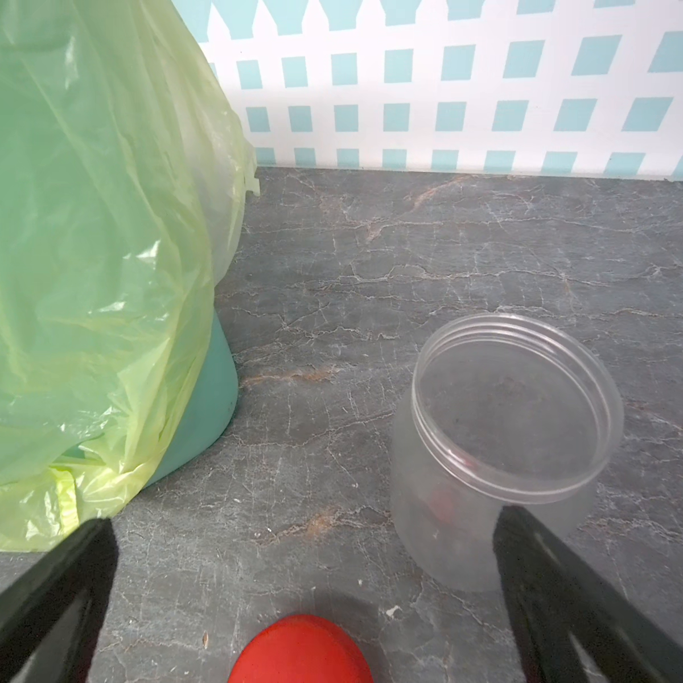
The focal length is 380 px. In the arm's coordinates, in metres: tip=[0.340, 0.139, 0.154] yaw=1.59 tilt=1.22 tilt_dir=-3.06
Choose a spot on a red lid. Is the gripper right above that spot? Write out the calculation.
Red lid: at (302, 651)
Where the gripper would land: (337, 629)
Gap right in the image ~ -0.015 m
Gap up in the image ~ -0.009 m
Image right, in the arm's axes = (cos(yaw), sin(yaw)) = (cos(1.59), sin(1.59)) = (-0.019, 1.000)
Image up, in the arm's axes = (-sin(yaw), cos(yaw)) = (-1.000, -0.019)
Move = gap right * image right + gap up * image up = -0.015 * (-0.019, 1.000) + (-0.009) * (-1.000, -0.019) = (0.009, -0.015) m
New position = tip + move = (0.340, 0.139) + (0.009, -0.015) = (0.349, 0.124) m
Length of the move = sqrt(0.009**2 + (-0.015)**2) = 0.017 m
Lined up (within 0.02 m)? 0.017 < 0.02, so yes
